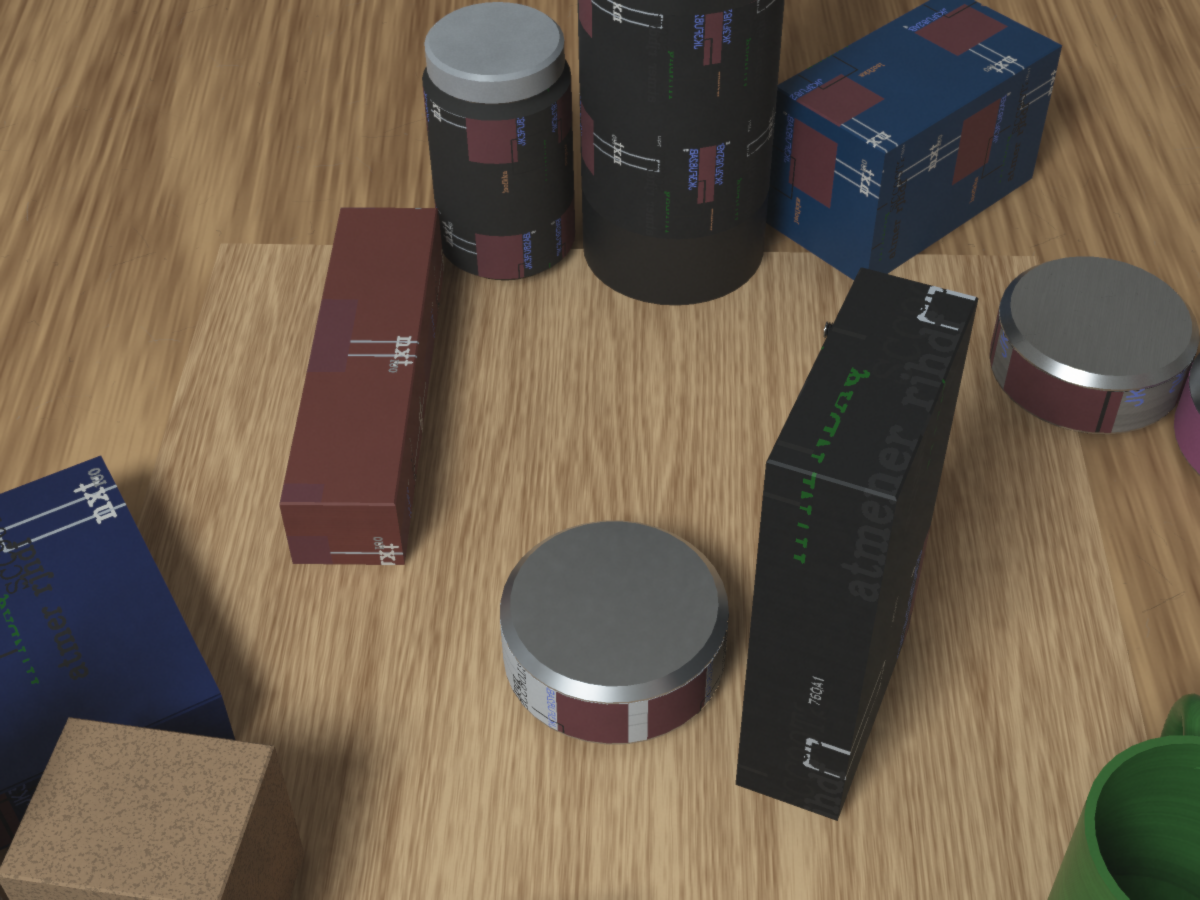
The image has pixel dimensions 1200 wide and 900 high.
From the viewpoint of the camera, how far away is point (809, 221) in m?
0.79

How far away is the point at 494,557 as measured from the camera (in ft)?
2.19

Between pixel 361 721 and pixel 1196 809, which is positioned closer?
pixel 1196 809

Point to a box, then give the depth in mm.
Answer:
[908,133], 730 mm

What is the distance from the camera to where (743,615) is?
0.65 meters

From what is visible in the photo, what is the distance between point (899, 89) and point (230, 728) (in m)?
0.41

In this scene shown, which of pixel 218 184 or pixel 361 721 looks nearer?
pixel 361 721

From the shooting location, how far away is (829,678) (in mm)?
528

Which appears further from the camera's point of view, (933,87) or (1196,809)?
(933,87)

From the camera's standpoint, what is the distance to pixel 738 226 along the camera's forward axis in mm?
750

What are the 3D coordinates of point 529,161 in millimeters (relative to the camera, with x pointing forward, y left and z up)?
(731, 31, 128)

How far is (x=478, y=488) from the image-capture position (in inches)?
27.35

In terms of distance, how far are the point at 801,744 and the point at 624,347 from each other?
0.25m

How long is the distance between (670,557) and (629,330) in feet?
0.55

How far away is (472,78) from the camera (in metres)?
0.70

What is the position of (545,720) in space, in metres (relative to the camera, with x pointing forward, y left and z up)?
(0.606, 0.020, -0.099)

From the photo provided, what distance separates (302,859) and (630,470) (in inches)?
8.57

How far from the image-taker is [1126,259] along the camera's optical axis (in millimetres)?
795
